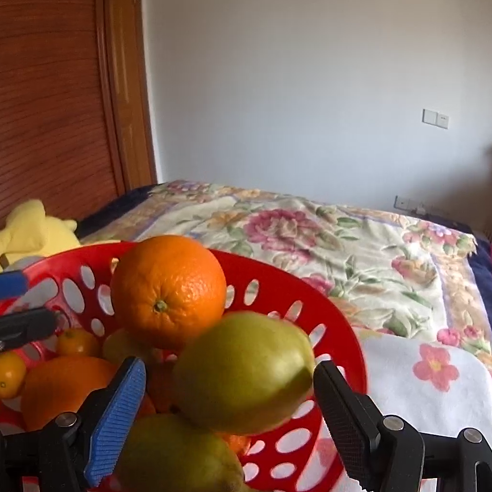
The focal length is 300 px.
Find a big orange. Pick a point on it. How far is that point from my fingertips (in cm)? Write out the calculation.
Where the fingertips would meet: pixel (231, 365), depth ~ 12.9 cm
Big orange: pixel (168, 285), depth ~ 16.1 cm
Forward = object depth - fingertip depth = 16.1 - 12.9 = 3.2 cm
Right of the fingertips ~ -3.4 cm
Down from the fingertips ~ -3.6 cm
Straight-line distance = sqrt(forward**2 + right**2 + down**2) = sqrt(3.2**2 + (-3.4)**2 + (-3.6)**2) = 5.9 cm
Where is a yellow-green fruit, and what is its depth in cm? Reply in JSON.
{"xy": [243, 376], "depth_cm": 11.2}
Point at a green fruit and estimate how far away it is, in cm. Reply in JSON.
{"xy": [177, 469], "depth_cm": 10.6}
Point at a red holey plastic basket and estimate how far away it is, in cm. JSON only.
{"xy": [294, 458], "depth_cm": 12.5}
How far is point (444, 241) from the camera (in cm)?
88.4
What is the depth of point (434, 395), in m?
0.203
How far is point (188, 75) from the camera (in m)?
1.650
